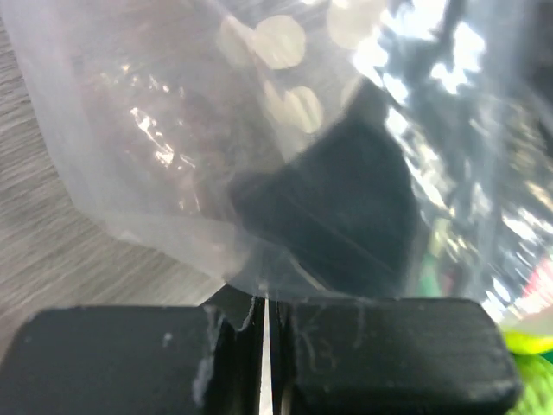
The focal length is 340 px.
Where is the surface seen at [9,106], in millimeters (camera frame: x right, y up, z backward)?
(-114, 44, -144)

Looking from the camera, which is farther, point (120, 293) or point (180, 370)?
point (120, 293)

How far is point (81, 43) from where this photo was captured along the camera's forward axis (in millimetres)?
159

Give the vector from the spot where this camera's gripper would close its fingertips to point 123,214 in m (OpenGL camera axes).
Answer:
(-0.073, 0.015, -0.018)

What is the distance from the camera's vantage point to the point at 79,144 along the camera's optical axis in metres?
0.158

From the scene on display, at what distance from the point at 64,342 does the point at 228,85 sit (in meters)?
0.170

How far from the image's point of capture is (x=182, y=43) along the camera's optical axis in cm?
17.9

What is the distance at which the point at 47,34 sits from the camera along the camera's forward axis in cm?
15.1

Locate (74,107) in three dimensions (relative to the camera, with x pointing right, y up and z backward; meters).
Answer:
(-0.095, 0.048, -0.157)

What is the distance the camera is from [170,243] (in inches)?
6.93

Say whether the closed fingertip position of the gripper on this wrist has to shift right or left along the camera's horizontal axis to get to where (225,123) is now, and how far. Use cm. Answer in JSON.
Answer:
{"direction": "left", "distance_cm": 2.4}

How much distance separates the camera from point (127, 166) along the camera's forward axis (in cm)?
16.8

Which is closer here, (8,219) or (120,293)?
(8,219)

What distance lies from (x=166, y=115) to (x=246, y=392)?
5.87 inches

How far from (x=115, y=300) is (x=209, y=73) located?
12.6 cm

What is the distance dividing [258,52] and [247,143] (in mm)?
52

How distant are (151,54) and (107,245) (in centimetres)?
9.9

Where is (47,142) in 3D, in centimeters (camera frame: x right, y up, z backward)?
(-10.3, 3.0, -15.0)

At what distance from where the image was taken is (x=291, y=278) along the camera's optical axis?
107mm

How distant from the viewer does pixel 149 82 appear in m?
0.173

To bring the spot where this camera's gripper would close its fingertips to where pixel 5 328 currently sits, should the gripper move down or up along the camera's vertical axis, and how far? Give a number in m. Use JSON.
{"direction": "down", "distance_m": 0.032}

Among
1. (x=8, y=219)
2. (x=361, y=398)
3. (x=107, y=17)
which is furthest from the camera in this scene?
(x=107, y=17)

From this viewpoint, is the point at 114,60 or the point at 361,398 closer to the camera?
the point at 361,398

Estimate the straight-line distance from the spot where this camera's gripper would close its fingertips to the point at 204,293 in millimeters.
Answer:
59

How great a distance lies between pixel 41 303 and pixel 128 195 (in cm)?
6.1

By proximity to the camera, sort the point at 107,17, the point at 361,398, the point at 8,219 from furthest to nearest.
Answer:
the point at 107,17
the point at 8,219
the point at 361,398

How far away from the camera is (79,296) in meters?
0.156
